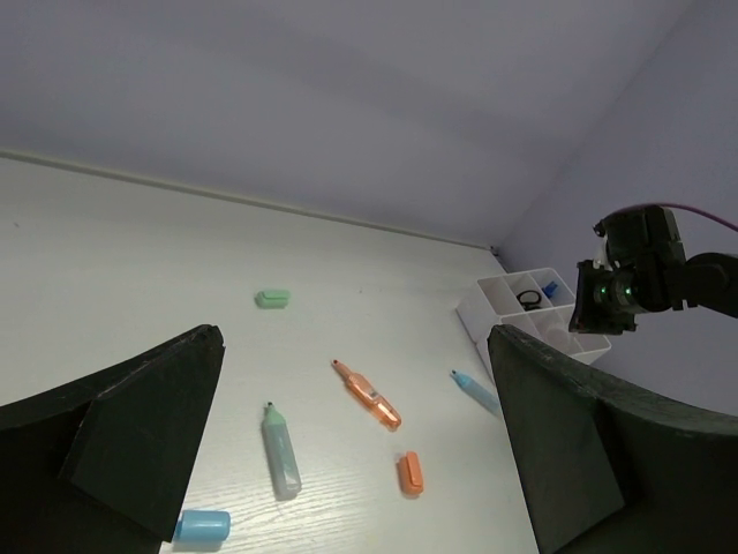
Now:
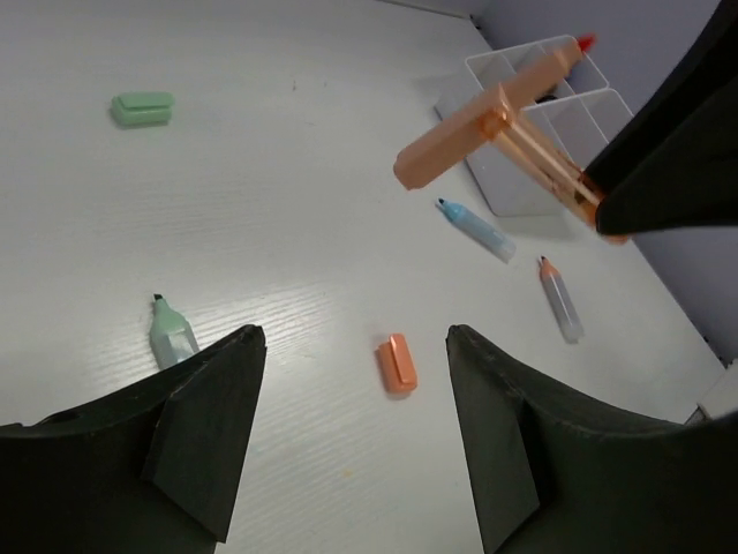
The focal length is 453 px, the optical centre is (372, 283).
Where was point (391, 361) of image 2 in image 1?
[406, 470]
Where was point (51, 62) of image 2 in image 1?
[230, 271]
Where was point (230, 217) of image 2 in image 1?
[314, 365]
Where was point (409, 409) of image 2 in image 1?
[417, 506]
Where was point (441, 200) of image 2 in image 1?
[453, 371]
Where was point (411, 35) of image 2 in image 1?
[442, 260]
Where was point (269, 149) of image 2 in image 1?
[341, 327]
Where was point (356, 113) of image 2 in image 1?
[399, 310]
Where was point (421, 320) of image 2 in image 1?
[431, 449]
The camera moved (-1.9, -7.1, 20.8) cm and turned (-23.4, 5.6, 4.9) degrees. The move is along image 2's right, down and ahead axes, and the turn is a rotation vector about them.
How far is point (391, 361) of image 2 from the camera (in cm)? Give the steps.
Match in image 1: (406, 470)
Lens distortion: small
With the camera's turn undone = (406, 470) rotated by (23.4, -5.6, -4.9) degrees = (367, 274)
Disparity in y = 274 - 361 = -87 px
Pixels from centre = 274 - 283 = -9 px
Depth = (focal length * move down - pixels from centre * move ahead) / disparity = (453 * (-7.1) - (-9) * 20.8) / (-87) = (-3216.3 - (-187.2)) / (-87) = -3029.1 / (-87) = 34.8 cm
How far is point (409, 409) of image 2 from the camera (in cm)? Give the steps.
Match in image 1: (417, 506)
Lens distortion: small
With the camera's turn undone = (417, 506) rotated by (23.4, -5.6, -4.9) degrees = (379, 302)
Disparity in y = 302 - 409 = -107 px
Pixels from centre = 302 - 283 = 19 px
Depth = (focal length * move down - pixels from centre * move ahead) / disparity = (453 * (-7.1) - 19 * 20.8) / (-107) = (-3216.3 - 395.2) / (-107) = -3611.5 / (-107) = 33.8 cm
